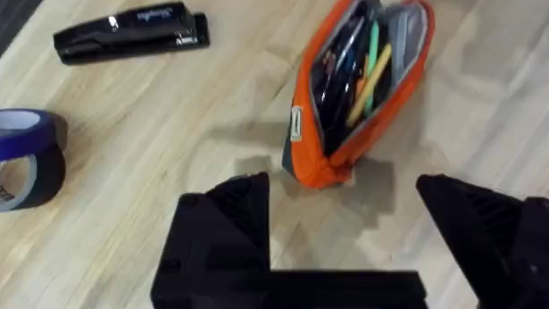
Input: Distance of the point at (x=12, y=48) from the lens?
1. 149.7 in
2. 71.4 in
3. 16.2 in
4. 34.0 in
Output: 3
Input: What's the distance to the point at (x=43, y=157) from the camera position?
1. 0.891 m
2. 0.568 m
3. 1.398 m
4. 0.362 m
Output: 4
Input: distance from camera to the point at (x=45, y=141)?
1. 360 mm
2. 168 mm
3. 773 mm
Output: 1
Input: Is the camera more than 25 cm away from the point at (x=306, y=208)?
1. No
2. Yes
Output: 2
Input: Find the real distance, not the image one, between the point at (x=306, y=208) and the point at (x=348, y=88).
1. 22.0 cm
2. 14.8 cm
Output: 2
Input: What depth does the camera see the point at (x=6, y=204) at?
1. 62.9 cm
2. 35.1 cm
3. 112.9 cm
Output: 2
